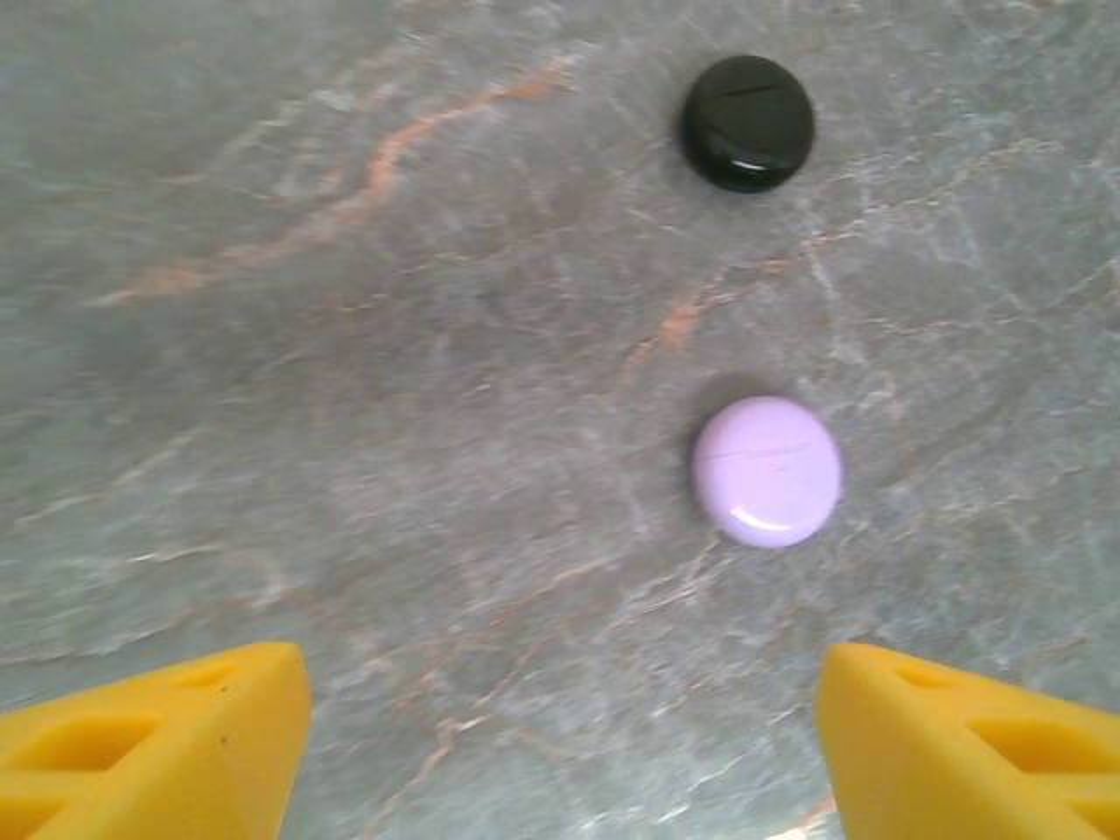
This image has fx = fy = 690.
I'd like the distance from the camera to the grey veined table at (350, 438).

about 21.5 centimetres

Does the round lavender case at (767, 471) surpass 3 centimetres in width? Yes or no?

yes

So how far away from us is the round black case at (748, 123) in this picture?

about 23.8 centimetres

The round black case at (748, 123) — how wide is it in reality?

about 4.8 centimetres

